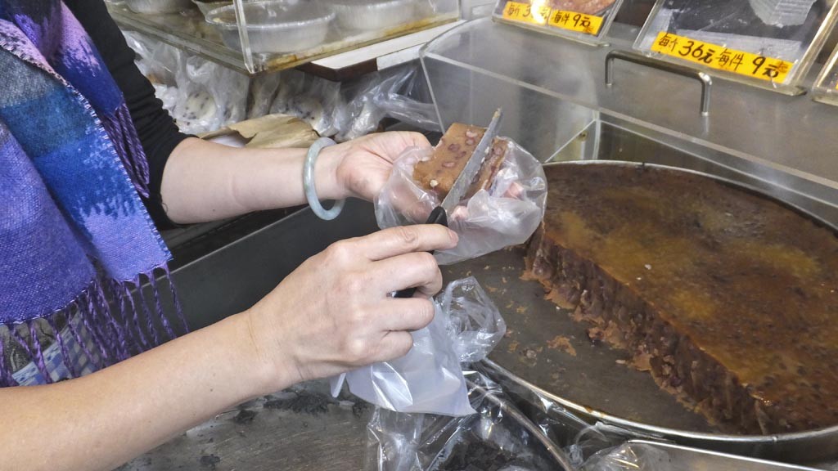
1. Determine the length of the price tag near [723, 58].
12.9 centimetres
